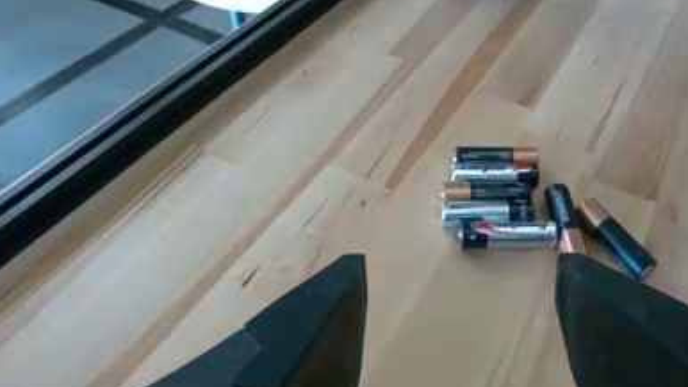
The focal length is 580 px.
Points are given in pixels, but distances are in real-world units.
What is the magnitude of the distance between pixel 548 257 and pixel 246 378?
0.26 meters

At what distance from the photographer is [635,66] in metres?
0.40

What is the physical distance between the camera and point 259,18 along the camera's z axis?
0.43 m

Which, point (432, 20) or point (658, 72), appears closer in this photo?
point (658, 72)

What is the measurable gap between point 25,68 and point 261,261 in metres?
1.96

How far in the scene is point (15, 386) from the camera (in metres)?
0.26

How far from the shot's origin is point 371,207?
319mm

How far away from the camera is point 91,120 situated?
175.8 centimetres

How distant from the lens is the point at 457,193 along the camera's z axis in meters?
0.31

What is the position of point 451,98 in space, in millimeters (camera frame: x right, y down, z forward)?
(73, -63, 380)

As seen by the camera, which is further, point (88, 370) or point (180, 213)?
point (180, 213)

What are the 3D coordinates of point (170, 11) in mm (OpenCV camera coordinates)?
(-625, -663, 2177)

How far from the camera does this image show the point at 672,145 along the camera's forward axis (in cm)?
34.2

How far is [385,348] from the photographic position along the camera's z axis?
0.26 metres

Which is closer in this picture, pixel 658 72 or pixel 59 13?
pixel 658 72

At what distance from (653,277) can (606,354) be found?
22.9 centimetres

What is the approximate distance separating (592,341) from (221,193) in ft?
0.88
